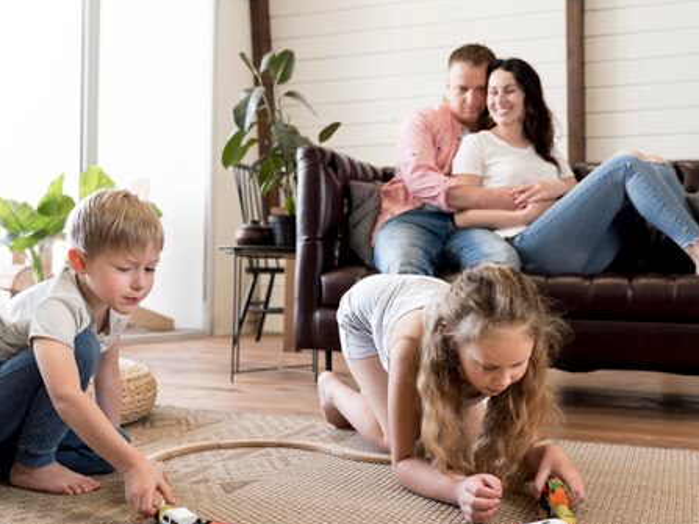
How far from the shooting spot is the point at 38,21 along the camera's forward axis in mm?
3845

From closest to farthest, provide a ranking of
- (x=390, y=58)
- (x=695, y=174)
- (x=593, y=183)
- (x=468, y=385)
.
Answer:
1. (x=468, y=385)
2. (x=593, y=183)
3. (x=695, y=174)
4. (x=390, y=58)

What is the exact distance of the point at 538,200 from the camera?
8.15ft

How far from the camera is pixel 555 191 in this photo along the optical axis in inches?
98.9

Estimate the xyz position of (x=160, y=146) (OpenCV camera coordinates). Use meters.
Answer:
(-1.08, -0.66, 4.68)

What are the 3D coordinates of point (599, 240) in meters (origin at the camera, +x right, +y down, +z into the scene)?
(0.75, -0.07, 2.41)

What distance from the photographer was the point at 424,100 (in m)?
4.48

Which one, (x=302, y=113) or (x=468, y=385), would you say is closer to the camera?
(x=468, y=385)

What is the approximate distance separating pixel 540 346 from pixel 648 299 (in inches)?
42.5

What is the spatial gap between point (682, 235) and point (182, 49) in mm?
3299

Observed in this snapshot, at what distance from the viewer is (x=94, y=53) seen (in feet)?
13.0

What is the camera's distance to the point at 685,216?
2273 mm

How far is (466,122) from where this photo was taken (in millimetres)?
2717

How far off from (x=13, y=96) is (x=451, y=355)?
316 cm

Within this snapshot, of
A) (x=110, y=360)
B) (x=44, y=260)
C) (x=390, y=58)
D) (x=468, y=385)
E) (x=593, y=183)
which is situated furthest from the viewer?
(x=390, y=58)

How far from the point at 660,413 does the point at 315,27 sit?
326cm

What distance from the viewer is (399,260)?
7.42 feet

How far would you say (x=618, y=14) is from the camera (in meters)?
3.98

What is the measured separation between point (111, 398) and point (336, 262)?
46.4 inches

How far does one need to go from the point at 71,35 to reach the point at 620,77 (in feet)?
8.81

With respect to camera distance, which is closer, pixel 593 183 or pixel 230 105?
pixel 593 183

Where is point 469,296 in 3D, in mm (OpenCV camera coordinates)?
(174, 50, 1163)

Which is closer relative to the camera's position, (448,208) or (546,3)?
(448,208)
